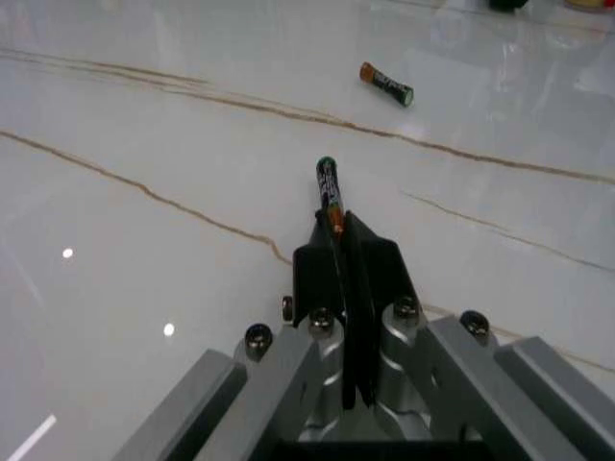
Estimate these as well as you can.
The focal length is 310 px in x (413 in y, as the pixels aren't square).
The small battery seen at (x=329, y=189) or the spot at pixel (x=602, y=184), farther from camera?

The spot at pixel (x=602, y=184)

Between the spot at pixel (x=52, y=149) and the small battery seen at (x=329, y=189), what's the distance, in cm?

Around 14.9 cm

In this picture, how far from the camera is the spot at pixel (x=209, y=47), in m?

Around 0.255 m

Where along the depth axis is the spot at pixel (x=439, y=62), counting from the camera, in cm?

Around 25.0 cm

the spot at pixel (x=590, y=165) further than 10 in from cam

Nope

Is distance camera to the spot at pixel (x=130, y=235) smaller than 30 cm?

Yep

